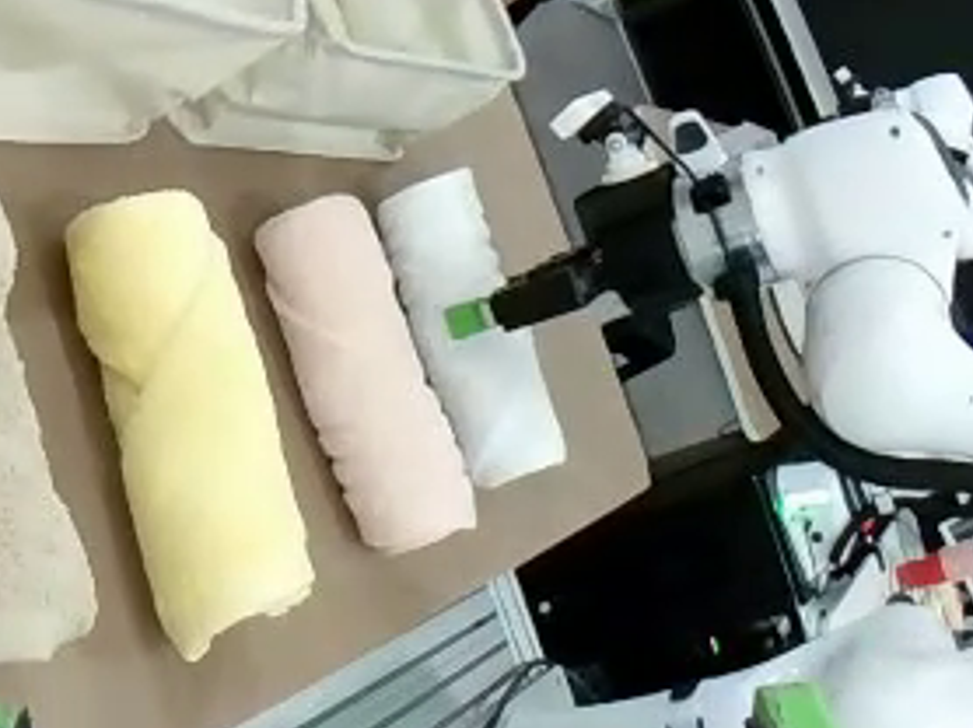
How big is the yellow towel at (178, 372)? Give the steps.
Physical span ≈ 20.5 cm
Edge pixels: (131, 196), (245, 619)
Apparent span = √((245 - 131)² + (619 - 196)²) = 438 px
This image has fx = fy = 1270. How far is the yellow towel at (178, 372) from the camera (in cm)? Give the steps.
Distance from the camera = focal length × physical span / apparent span = 1270 × 20.5 / 438 = 59.4 cm
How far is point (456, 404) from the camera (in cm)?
86.8
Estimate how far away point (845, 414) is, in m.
0.704
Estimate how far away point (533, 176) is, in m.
1.209
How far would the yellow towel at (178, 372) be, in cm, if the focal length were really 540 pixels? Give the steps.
Distance from the camera = focal length × physical span / apparent span = 540 × 20.5 / 438 = 25.3 cm
